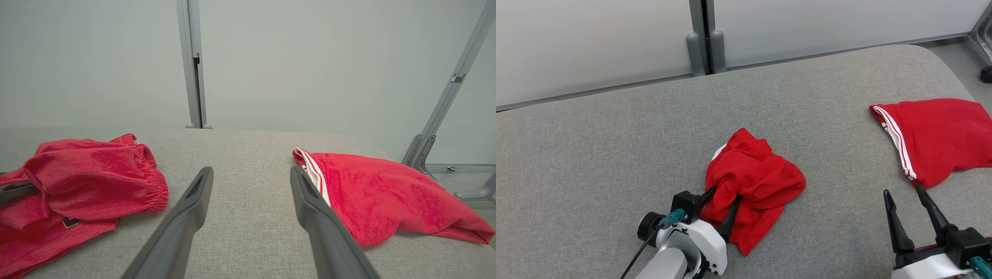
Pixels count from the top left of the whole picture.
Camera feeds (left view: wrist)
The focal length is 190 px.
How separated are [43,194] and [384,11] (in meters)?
0.962

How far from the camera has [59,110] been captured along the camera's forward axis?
76.0 centimetres

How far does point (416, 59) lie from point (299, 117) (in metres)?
0.489

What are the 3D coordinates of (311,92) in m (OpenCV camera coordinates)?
(0.251, -0.245, 0.757)

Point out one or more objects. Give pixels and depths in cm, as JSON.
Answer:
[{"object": "garment", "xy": [89, 170], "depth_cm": 18.7}]

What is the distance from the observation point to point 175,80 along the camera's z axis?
72.4 cm

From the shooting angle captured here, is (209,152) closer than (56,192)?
No

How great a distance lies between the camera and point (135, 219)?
0.216 m

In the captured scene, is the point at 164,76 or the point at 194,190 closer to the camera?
the point at 194,190

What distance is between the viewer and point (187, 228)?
73 millimetres

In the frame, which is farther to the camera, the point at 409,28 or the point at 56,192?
the point at 409,28

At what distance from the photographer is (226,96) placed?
75.8 cm

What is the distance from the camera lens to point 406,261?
0.635ft

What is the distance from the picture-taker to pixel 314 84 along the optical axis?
74.2cm

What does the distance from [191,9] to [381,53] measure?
692 millimetres

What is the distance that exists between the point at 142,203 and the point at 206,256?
0.294ft

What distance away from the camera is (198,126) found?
32.30 inches

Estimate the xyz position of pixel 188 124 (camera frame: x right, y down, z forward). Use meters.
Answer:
(-0.252, -0.124, 0.802)
